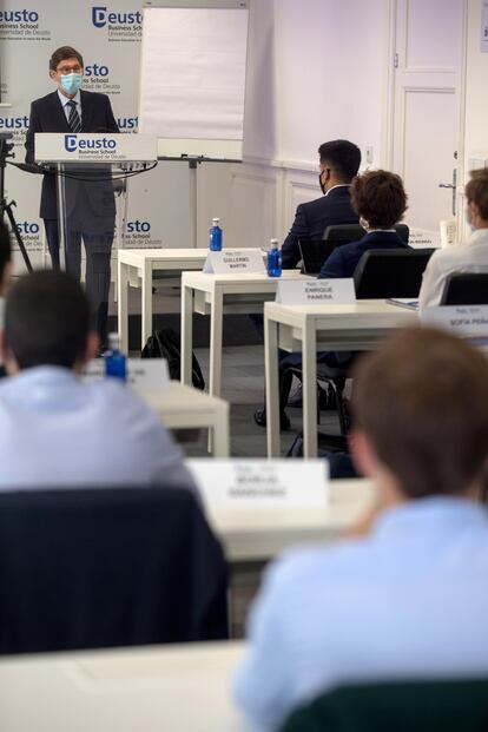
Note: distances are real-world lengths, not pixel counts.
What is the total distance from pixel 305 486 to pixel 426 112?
42.3ft

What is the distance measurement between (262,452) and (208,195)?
465 inches

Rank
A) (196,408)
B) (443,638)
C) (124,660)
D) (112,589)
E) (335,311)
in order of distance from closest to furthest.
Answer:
(443,638)
(124,660)
(112,589)
(196,408)
(335,311)

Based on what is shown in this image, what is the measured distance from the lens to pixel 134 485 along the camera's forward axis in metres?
4.03

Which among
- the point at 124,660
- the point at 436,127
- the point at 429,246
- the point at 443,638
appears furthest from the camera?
the point at 436,127

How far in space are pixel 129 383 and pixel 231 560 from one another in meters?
2.53

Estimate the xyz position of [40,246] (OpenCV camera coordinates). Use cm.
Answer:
(-176, -103, 2176)

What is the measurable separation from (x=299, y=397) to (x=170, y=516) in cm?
1007

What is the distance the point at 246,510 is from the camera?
4330mm

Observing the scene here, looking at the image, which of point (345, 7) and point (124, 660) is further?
point (345, 7)

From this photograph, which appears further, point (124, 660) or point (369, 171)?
point (369, 171)

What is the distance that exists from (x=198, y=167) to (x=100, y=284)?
8.76 m

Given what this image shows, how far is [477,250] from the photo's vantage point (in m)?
9.33

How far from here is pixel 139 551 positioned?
11.9 feet

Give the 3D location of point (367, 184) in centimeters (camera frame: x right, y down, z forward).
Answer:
(53, -78, 1085)

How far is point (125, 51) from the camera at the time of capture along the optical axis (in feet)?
70.9

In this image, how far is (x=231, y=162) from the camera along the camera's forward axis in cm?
2033

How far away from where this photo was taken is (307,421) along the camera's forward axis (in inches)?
387

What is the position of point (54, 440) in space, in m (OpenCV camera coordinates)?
(-0.31, 0.12, 4.14)

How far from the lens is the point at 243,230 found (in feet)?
75.5

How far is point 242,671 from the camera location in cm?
258

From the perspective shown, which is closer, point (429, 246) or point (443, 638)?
point (443, 638)

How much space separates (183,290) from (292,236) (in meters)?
0.89
